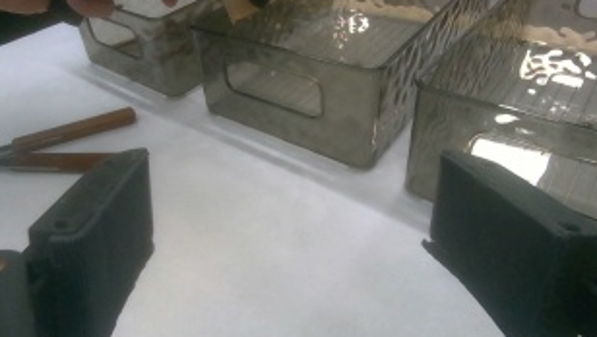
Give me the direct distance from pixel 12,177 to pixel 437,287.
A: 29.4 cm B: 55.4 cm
A: 29.4 cm
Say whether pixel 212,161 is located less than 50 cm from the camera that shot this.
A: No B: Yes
B: Yes
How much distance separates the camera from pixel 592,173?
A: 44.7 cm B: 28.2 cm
B: 28.2 cm
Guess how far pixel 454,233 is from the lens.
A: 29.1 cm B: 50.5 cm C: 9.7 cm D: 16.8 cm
C: 9.7 cm
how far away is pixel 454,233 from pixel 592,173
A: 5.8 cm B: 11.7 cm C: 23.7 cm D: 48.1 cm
C: 23.7 cm
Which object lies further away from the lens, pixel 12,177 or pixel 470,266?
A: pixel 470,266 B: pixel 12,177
B: pixel 12,177
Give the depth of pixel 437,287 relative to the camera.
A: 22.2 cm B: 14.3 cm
A: 22.2 cm
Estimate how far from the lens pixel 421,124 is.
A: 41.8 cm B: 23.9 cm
B: 23.9 cm
